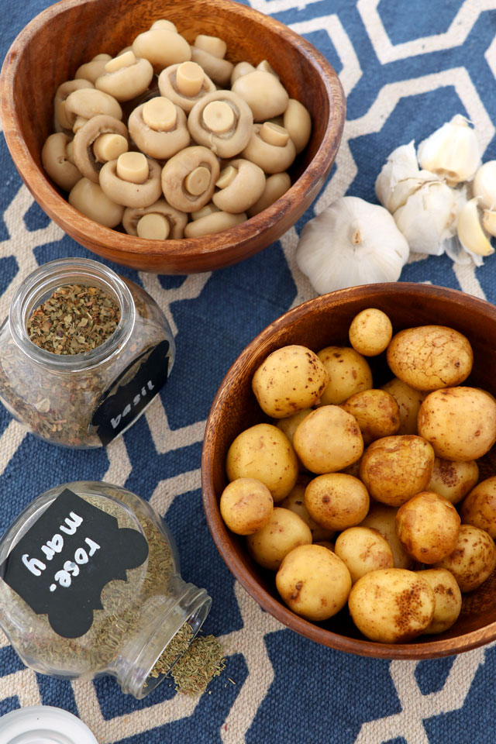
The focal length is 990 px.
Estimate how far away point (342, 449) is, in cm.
43.0
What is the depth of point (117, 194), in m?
0.480
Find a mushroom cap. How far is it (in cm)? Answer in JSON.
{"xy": [88, 140], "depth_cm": 48.3}
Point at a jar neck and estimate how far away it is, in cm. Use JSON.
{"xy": [44, 291], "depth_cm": 46.9}
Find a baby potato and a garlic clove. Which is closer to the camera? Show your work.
Baby potato: pixel (430, 356), depth ≈ 44.8 cm
Garlic clove: pixel (451, 151), depth ≈ 55.8 cm
Compare the depths: 44.8 < 55.8
Answer: baby potato
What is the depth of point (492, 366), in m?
0.466
